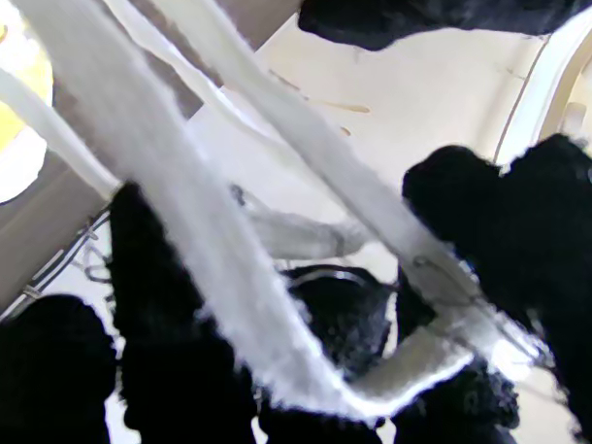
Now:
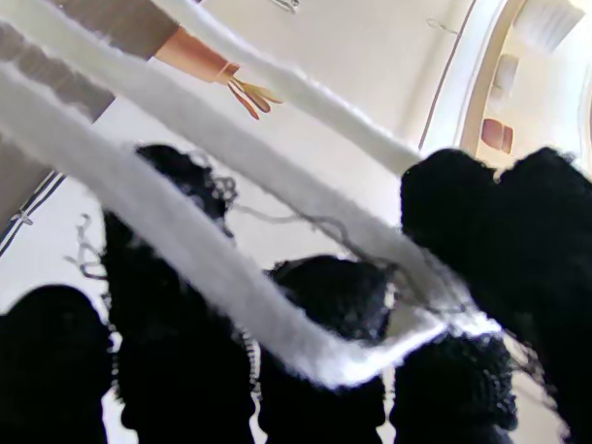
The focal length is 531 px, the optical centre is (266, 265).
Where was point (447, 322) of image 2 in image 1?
out of view
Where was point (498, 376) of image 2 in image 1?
on the gripper
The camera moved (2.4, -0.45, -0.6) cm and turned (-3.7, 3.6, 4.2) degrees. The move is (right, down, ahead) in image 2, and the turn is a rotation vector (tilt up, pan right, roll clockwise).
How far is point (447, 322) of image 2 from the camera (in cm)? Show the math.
Match in image 1: out of view, so can't triangulate
Depth ≈ 9.8 cm
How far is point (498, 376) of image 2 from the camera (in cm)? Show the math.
Match in image 1: it moves with the camera, so can't triangulate
Depth ≈ 10.6 cm
